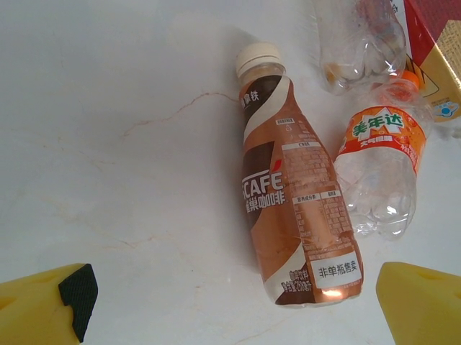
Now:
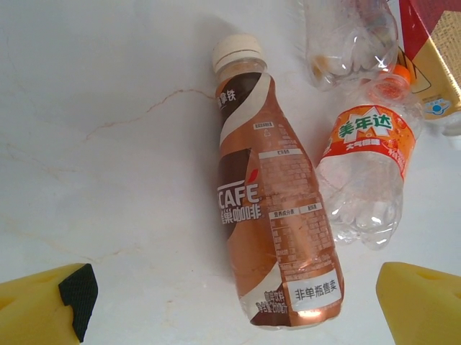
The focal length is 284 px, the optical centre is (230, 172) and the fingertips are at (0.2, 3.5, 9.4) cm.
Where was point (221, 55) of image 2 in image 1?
[244, 61]
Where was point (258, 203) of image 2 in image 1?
[282, 190]
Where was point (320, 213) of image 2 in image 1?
[339, 200]
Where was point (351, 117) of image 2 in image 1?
[364, 117]
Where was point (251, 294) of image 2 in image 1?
[276, 275]
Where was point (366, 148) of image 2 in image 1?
[380, 144]
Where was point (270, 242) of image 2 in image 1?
[294, 225]
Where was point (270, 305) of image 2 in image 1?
[295, 284]
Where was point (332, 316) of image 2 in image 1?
[354, 294]
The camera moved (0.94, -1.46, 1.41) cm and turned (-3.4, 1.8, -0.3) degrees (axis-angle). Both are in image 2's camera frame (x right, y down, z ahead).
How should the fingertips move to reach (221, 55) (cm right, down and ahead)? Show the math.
Same point in image 1: (244, 61)
Lens distortion: small
With the camera's turn undone = (244, 61) rotated by (3.4, -1.8, 0.3) degrees = (236, 41)
Shift in x = 236 - 221 = 15 px
Pixels from centre = 236 - 230 = 6 px
Depth = (focal length * move right - pixels from centre * move ahead) / shift = (284 * 0.94 - 6 * 1.41) / 15 = (266.96 - 8.46) / 15 = 258.5 / 15 = 17.2 cm
Right of the camera = (x - centre x) * depth / focal length = (221 - 230) * 17.2 / 284 = -0.5 cm
Down from the camera = (y - centre y) * depth / focal length = (55 - 172) * 17.2 / 284 = -7.1 cm
Offset = (right, down, depth) - fingertips = (-0.5, -7.1, 17.2) - (0.2, 3.5, 9.4) = (-0.7, -10.6, 7.8) cm
Would closing now pinch that exact spot? no
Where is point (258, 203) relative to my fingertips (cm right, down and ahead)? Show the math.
Same point in image 1: (282, 190)
Lens distortion: small
With the camera's turn undone = (282, 190) rotated by (3.4, -1.8, 0.3) degrees = (273, 173)
Shift in y = 173 - 203 = -30 px
Pixels from centre = 173 - 172 = 1 px
Depth = (focal length * move down - pixels from centre * move ahead) / shift = (284 * (-1.46) - 1 * 1.41) / (-30) = (-414.64 - 1.41) / (-30) = -416.05 / (-30) = 13.9 cm
Right of the camera = (x - centre x) * depth / focal length = (258 - 230) * 13.9 / 284 = 1.4 cm
Down from the camera = (y - centre y) * depth / focal length = (203 - 172) * 13.9 / 284 = 1.5 cm
Offset = (right, down, depth) - fingertips = (1.4, 1.5, 13.9) - (0.2, 3.5, 9.4) = (1.2, -2.0, 4.5) cm
Would closing now pinch that exact spot? no
